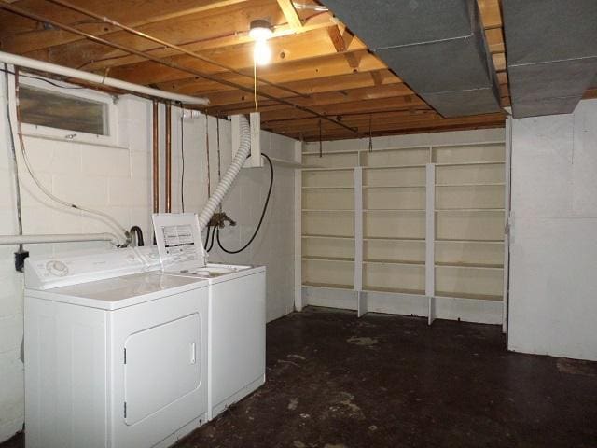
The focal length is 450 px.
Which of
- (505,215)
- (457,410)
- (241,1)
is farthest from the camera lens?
(505,215)

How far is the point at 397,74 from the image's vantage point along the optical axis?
2.39 meters

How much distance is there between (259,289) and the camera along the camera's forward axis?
3.13 metres

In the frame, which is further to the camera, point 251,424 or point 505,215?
point 505,215

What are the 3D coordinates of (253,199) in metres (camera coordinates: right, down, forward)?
(-0.47, -0.25, 4.59)

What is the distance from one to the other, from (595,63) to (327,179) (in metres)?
3.54

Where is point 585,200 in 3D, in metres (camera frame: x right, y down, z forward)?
(2.32, -0.19, 3.62)

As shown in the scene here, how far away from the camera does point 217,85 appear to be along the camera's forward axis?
3.17 meters

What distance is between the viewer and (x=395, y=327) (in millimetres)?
4703

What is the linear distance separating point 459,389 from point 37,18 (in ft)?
10.7

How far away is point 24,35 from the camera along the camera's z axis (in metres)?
2.39

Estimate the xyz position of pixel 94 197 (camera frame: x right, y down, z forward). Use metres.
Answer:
(-1.31, -0.17, 2.87)

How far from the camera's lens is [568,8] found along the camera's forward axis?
156 cm

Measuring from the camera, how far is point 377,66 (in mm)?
2691

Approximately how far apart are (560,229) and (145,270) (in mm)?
3259

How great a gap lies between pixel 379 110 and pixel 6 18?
2725 millimetres

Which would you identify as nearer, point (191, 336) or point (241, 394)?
point (191, 336)

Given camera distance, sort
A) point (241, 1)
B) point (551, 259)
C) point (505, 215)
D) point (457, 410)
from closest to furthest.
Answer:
point (241, 1) < point (457, 410) < point (551, 259) < point (505, 215)

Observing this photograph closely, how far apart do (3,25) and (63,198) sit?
96 cm

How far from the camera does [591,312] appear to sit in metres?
3.63

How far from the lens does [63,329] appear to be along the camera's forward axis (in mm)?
2148

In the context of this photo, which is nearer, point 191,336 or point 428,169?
point 191,336

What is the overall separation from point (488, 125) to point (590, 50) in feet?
8.89
